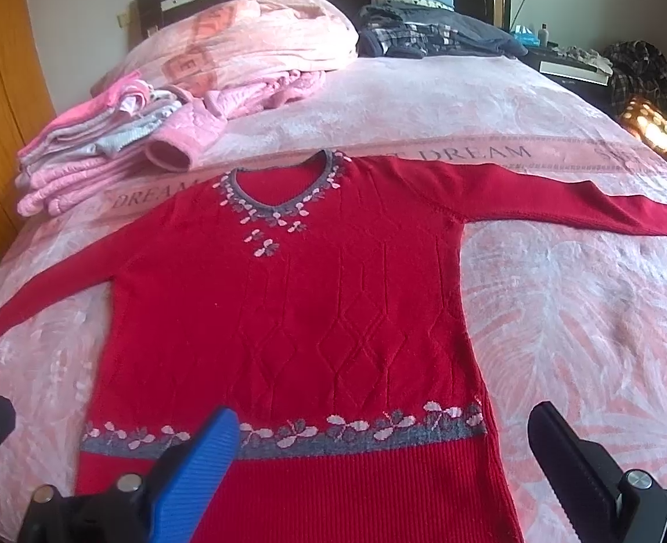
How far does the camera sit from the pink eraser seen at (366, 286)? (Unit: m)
No pink eraser in view
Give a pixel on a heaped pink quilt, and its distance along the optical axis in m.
(245, 35), 0.864m
